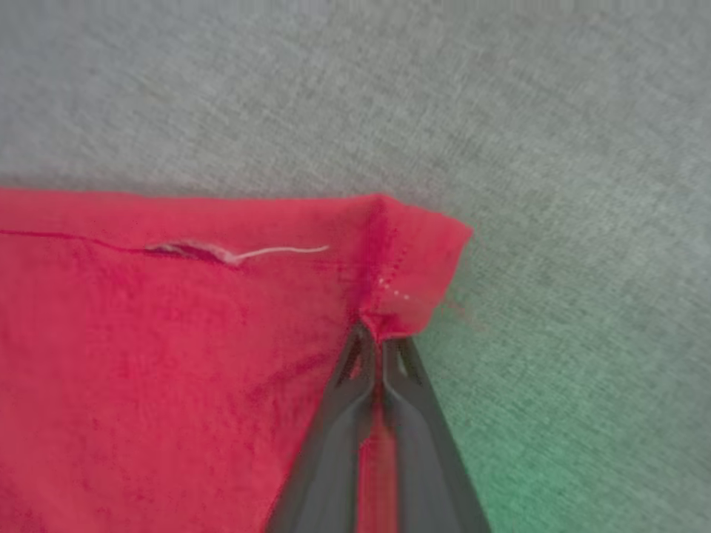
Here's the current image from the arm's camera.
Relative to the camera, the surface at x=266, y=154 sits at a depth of 4.4 in.
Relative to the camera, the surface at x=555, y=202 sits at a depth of 4.1 in.
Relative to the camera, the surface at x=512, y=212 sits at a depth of 4.1 in.
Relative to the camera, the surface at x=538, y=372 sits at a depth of 4.1 in.
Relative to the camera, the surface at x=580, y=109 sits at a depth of 4.1 in.
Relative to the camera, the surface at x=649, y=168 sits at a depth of 4.0 in.
